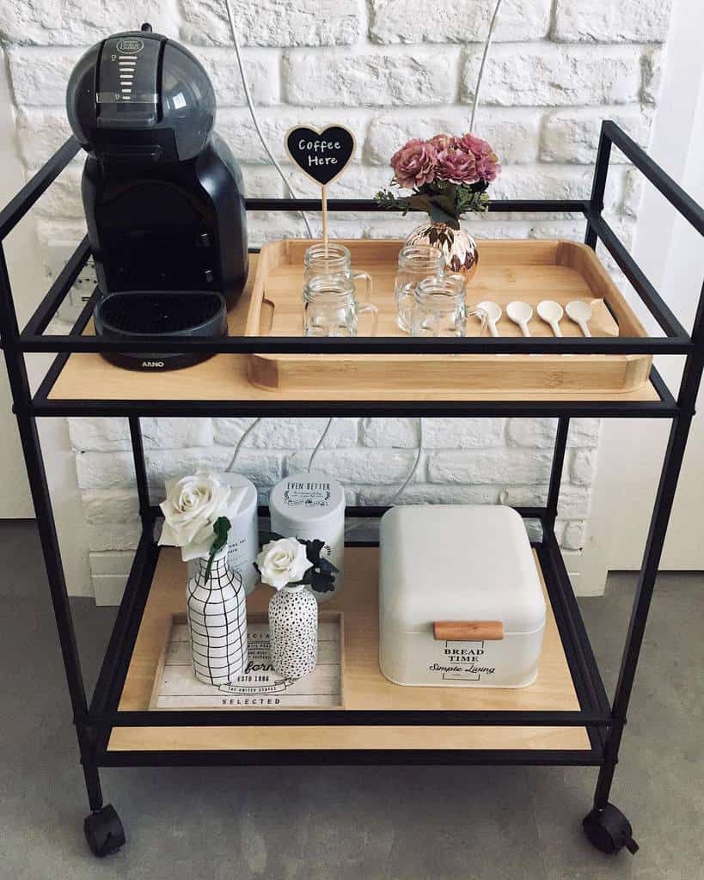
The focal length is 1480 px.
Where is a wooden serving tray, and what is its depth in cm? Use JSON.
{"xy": [452, 373], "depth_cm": 144.4}
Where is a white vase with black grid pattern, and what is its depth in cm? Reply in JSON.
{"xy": [217, 622], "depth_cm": 166.7}
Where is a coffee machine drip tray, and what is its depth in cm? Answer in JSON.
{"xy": [160, 324], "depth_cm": 146.3}
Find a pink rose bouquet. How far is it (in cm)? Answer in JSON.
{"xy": [443, 177], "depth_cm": 152.1}
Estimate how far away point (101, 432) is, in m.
1.89
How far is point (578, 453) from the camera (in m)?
1.93
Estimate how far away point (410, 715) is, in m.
1.62
